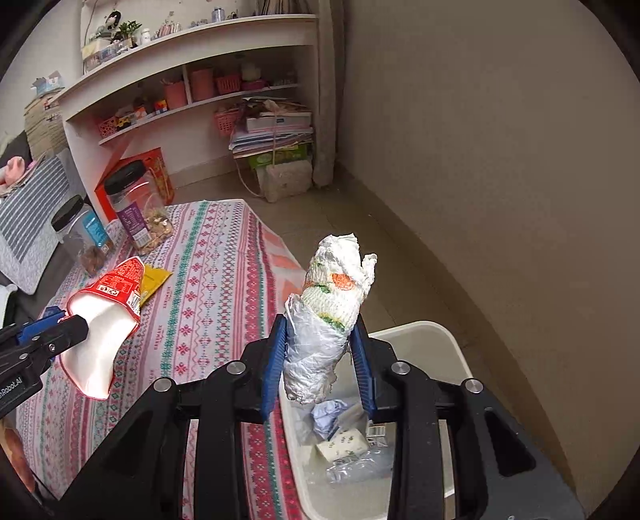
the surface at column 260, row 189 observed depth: 39.7 inches
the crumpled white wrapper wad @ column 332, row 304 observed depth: 4.1 inches
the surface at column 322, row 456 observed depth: 13.3 inches
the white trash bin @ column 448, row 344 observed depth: 10.9 inches
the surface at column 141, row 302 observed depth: 12.3 inches
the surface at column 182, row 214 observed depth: 19.0 inches
